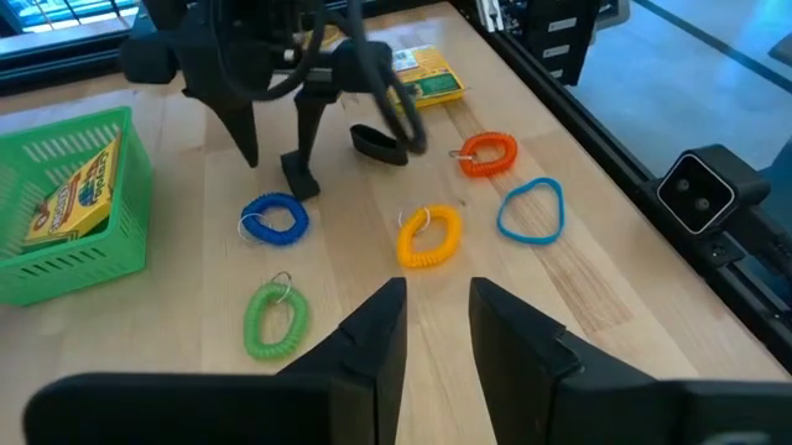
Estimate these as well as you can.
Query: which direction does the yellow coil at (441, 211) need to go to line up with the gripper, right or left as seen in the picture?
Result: Left
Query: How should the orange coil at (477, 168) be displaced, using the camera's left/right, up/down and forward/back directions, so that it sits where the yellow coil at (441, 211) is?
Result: 33 millimeters left; 37 millimeters down; 26 millimeters back
